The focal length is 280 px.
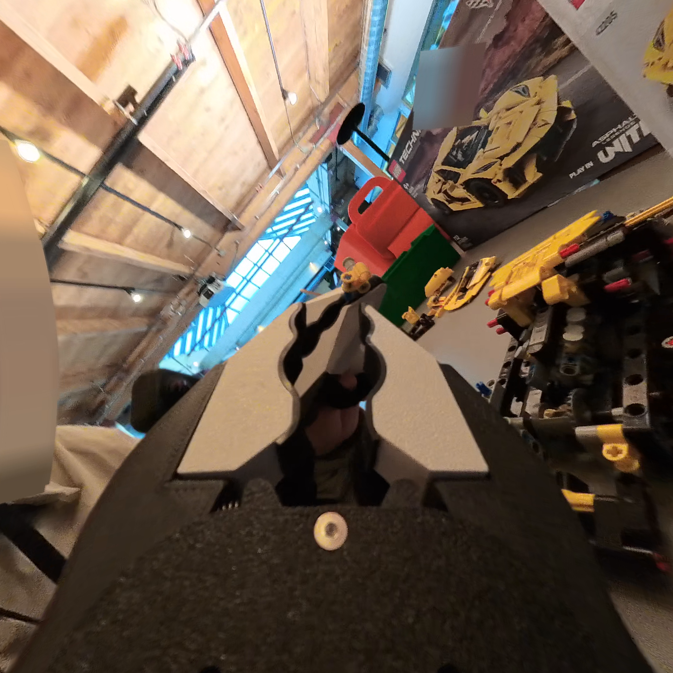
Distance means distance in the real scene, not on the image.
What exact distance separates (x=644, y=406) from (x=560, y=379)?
1.47 inches

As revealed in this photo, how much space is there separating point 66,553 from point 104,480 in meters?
0.080

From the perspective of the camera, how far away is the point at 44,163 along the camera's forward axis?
233.9cm

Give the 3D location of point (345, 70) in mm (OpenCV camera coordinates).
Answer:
(157, -4495, 4774)

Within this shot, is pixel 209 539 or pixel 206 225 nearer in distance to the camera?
pixel 209 539

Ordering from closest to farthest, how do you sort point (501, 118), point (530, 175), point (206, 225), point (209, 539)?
1. point (209, 539)
2. point (501, 118)
3. point (530, 175)
4. point (206, 225)

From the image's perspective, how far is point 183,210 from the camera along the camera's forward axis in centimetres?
409.5

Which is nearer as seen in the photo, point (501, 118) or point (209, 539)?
point (209, 539)

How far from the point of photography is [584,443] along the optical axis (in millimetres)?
121

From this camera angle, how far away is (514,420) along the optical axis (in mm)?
155

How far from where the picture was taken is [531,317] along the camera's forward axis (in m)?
0.185

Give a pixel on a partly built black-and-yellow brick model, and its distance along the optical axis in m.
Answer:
(582, 327), 0.151 m

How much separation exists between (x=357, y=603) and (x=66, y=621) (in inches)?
1.75

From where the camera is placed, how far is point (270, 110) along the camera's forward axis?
4.158 m

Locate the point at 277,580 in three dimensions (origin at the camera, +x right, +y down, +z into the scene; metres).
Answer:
(-0.009, 0.038, 0.044)

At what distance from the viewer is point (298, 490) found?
272mm

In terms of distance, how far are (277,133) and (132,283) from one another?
3313mm

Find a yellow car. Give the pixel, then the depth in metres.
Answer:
(510, 138), 0.387 metres

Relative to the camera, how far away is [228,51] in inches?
111.01
